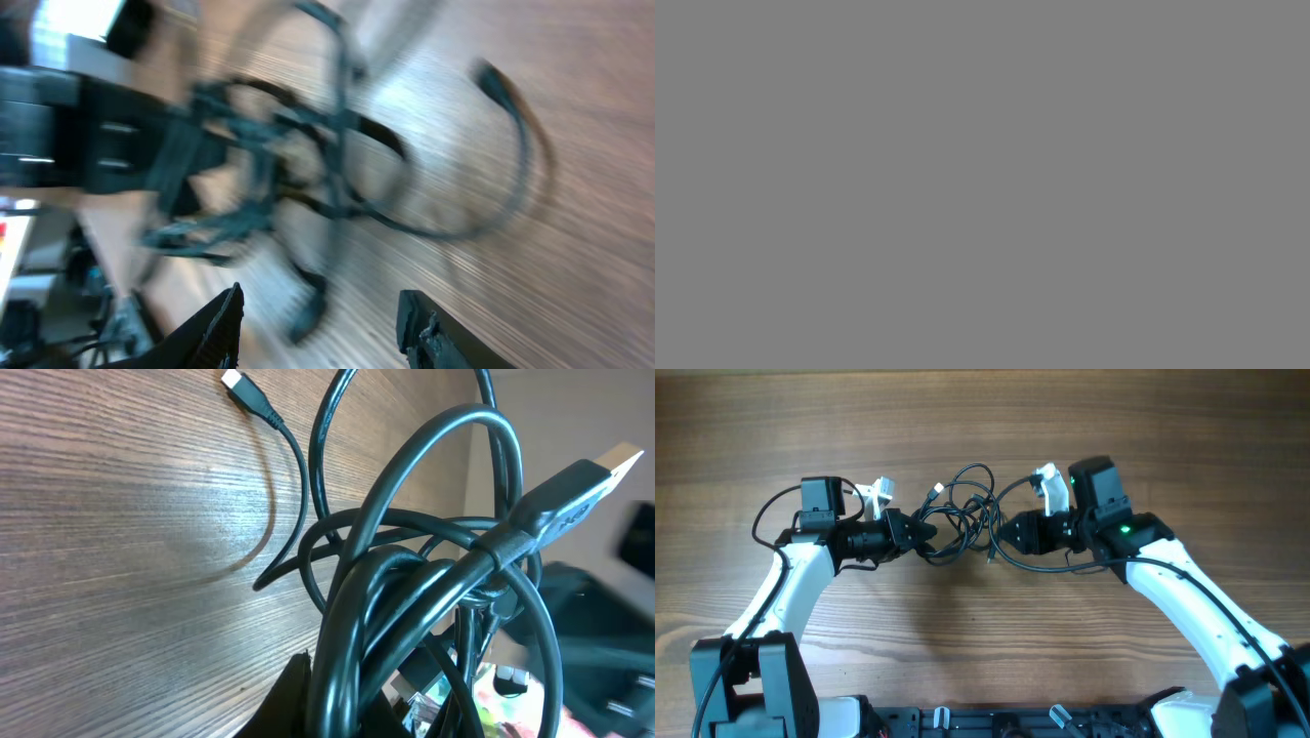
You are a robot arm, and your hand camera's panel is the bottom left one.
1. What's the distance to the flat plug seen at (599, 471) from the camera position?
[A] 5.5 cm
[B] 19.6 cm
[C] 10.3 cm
C
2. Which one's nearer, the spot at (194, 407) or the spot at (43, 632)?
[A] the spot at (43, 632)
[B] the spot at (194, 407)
A
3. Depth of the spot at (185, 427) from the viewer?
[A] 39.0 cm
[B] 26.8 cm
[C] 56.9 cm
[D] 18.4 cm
D
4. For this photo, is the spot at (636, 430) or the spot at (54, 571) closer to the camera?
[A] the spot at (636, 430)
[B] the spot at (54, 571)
B
